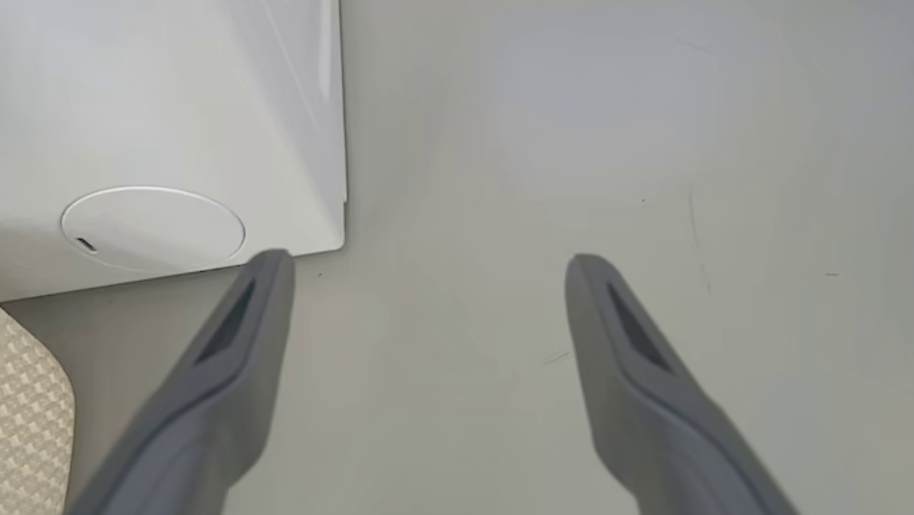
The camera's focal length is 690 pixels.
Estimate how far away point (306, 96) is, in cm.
37.9
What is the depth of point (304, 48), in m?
0.392
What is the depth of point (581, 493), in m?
0.357
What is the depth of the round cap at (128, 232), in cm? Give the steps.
Physical span ≈ 10.4 cm
Endpoints: (62, 232), (244, 232)
Span in pixels = 244 − 62 = 182 px
Distance = focal length × physical span ÷ span in pixels = 690 × 10.4 ÷ 182 = 39.4 cm
